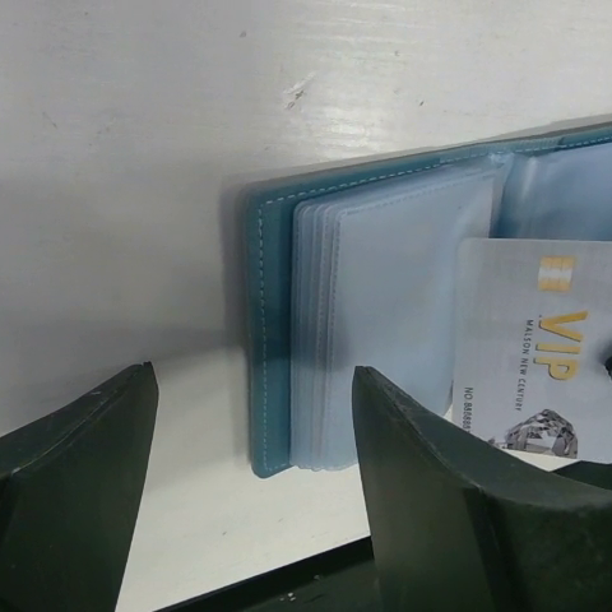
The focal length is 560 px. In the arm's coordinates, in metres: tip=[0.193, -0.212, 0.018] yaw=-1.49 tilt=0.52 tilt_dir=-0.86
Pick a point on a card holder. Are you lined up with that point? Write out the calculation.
Card holder: pixel (274, 319)
Where the gripper would land: (234, 344)
Error right in the image ≈ 0.010 m
Error up in the image ≈ 0.010 m
Image right, in the arm's axes = (cos(yaw), sin(yaw)) = (cos(-1.49), sin(-1.49)) = (0.081, -0.997)
Image up, in the arm's axes = (-sin(yaw), cos(yaw)) = (0.997, 0.081)
Move = error right × image right + error up × image up = 0.010 × (0.081, -0.997) + 0.010 × (0.997, 0.081) = (0.011, -0.009) m
Goal = tip + move = (0.193, -0.212) + (0.011, -0.009) = (0.204, -0.221) m
Distance to move = √(0.011² + (-0.009)²) = 0.014 m
Lined up (within 0.02 m)? 0.014 < 0.02, so yes
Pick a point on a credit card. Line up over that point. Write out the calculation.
Credit card: pixel (552, 344)
Where the gripper would land: (234, 344)
Error right in the image ≈ 0.090 m
Error up in the image ≈ -0.005 m
Image right, in the arm's axes = (cos(yaw), sin(yaw)) = (cos(-1.49), sin(-1.49)) = (0.081, -0.997)
Image up, in the arm's axes = (-sin(yaw), cos(yaw)) = (0.997, 0.081)
Move = error right × image right + error up × image up = 0.090 × (0.081, -0.997) + (-0.005) × (0.997, 0.081) = (0.002, -0.090) m
Goal = tip + move = (0.193, -0.212) + (0.002, -0.090) = (0.195, -0.302) m
Distance to move = √(0.002² + (-0.090)²) = 0.090 m
Lined up already (within 0.02 m)? 0.090 ≥ 0.02, so no
